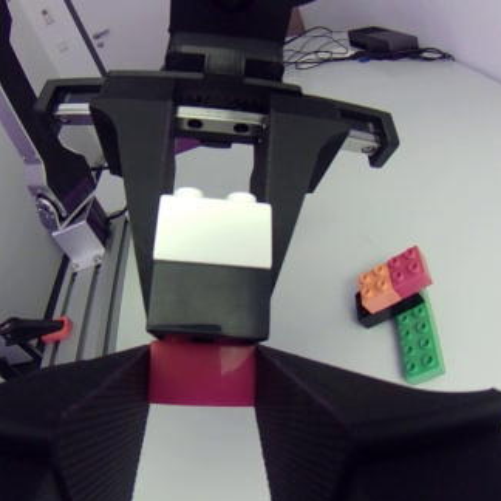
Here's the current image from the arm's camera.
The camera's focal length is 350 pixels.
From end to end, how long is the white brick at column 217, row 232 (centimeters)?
Around 3 centimeters.

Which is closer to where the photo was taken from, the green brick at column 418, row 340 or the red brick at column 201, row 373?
The red brick.

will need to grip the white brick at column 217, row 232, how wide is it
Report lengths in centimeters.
Around 2 centimeters.

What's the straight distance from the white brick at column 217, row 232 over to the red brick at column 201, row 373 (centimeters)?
Around 4 centimeters.

